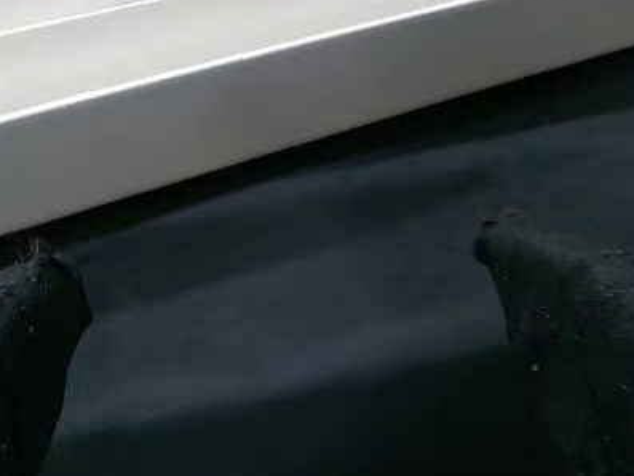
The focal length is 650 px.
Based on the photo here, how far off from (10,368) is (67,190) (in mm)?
87

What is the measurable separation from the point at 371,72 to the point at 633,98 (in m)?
0.10

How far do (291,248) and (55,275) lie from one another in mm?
87

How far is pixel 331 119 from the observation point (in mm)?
184

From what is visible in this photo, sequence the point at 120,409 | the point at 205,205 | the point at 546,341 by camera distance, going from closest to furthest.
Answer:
the point at 546,341 → the point at 120,409 → the point at 205,205

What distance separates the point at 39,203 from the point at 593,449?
0.404 feet

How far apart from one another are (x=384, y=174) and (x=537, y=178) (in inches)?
1.69

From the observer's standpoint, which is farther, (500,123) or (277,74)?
(500,123)

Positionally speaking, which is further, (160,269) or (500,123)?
(500,123)

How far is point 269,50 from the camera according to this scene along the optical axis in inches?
6.24

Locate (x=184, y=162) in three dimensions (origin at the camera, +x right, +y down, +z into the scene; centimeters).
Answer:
(-3.5, -2.0, 16.8)

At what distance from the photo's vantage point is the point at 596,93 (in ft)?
0.73

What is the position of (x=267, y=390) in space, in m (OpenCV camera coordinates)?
(-0.011, 0.033, 0.144)

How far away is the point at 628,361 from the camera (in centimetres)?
7.3

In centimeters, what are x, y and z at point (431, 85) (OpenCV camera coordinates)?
(3.3, -4.5, 19.3)

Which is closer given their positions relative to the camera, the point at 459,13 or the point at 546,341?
the point at 546,341

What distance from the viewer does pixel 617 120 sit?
215 mm

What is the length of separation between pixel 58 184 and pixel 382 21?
0.09m

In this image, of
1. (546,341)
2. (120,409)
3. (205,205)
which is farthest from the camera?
(205,205)

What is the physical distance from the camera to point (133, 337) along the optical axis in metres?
0.14

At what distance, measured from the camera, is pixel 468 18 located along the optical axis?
0.591 ft

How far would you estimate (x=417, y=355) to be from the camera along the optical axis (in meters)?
0.15

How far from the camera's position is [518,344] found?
0.10 m
